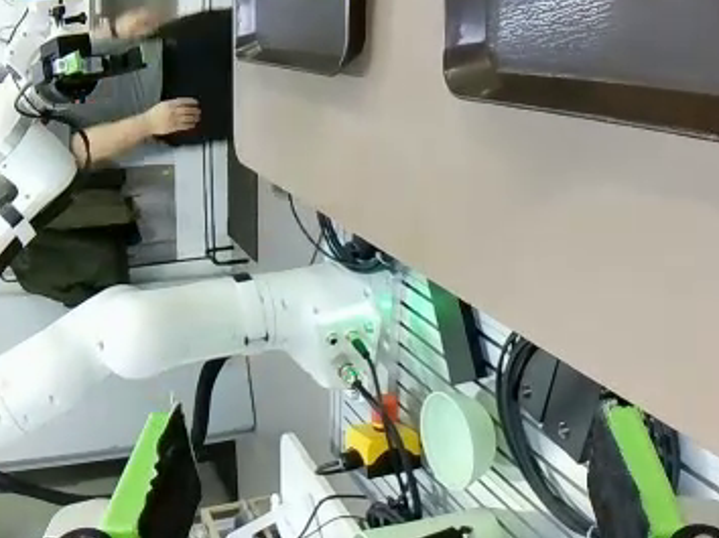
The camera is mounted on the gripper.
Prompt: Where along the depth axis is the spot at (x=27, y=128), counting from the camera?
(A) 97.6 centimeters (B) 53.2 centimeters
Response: A

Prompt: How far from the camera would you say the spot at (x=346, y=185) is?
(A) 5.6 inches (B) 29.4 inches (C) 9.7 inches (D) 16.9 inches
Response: B

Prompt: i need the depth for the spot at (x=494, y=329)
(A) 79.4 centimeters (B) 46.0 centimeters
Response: A

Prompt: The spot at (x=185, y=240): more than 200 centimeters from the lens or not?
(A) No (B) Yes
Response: B

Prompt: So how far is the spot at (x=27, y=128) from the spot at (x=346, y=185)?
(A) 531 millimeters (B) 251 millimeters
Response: A

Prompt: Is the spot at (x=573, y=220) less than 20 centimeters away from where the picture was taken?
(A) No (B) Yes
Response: A

